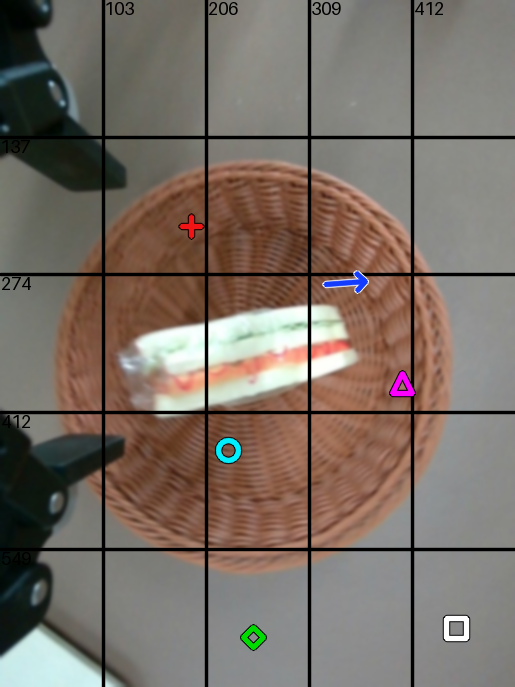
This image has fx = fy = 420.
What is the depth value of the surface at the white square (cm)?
29.9 centimetres
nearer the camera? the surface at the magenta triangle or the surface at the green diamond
the surface at the magenta triangle
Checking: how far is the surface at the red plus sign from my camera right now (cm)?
34.4 centimetres
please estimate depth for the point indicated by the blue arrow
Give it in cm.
31.6 centimetres
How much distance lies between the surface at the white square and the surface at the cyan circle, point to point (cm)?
20.9 centimetres
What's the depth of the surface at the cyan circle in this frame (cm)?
33.4 centimetres
